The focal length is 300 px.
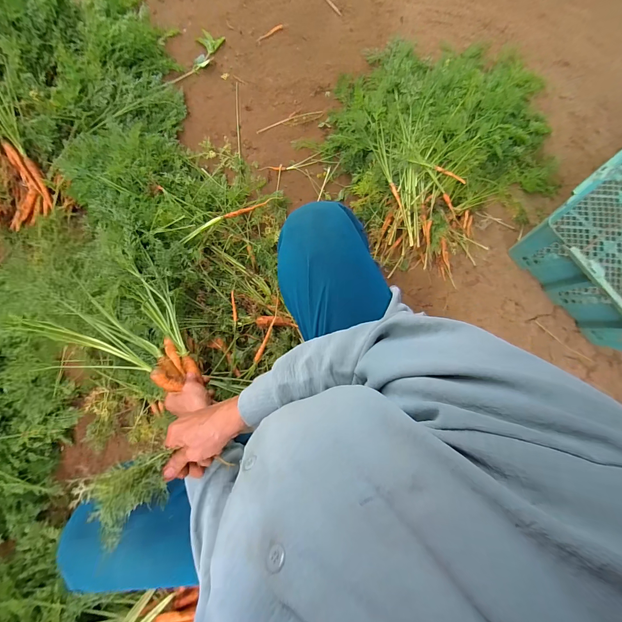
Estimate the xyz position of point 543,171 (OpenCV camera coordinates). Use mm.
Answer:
(599, -361, 755)

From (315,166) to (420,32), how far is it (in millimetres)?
502

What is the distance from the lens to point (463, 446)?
0.495 ft

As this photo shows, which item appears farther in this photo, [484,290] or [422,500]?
[484,290]

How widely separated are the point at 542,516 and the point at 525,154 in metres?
0.935

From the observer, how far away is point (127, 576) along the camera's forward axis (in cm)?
38.1

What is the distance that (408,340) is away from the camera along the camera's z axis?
0.289 metres

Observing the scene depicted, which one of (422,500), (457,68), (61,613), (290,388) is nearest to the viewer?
(422,500)

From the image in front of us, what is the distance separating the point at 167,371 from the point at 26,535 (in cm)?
59.5

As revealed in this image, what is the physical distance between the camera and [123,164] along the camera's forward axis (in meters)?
0.666

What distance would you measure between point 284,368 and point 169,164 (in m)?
0.678

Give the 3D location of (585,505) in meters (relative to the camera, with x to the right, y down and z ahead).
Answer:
(0.101, 0.071, 0.112)

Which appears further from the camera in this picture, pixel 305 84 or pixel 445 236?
pixel 305 84

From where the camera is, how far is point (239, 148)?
2.677 feet

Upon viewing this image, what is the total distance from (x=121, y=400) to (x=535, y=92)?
1351 mm

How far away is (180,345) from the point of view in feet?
1.797

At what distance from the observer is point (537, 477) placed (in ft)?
0.412

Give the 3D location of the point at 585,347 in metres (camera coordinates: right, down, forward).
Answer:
(0.677, 0.086, 0.738)

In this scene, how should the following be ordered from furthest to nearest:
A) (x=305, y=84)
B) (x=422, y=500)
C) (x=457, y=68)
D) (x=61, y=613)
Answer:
(x=305, y=84) > (x=457, y=68) > (x=61, y=613) > (x=422, y=500)

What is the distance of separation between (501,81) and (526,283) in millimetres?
527

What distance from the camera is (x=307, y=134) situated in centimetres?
80.8

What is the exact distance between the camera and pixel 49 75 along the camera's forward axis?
740 mm

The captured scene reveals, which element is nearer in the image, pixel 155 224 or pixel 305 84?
pixel 155 224
